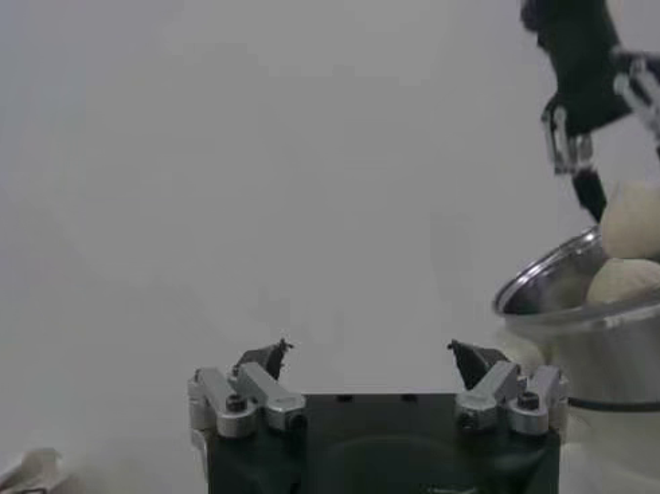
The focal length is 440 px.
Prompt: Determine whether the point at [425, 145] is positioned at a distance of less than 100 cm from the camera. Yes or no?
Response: yes

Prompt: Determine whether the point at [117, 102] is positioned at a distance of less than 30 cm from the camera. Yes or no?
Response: no

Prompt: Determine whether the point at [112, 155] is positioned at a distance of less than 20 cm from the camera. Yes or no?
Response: no

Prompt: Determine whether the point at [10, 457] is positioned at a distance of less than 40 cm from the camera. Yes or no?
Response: no

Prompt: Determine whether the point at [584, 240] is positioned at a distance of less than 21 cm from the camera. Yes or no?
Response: no

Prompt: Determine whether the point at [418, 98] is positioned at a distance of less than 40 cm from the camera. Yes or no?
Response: no

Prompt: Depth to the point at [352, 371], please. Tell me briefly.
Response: From the lens, the point at [352, 371] is about 60.2 cm away.

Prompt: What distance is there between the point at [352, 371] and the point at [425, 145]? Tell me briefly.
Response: The straight-line distance between the point at [352, 371] and the point at [425, 145] is 31.6 cm.

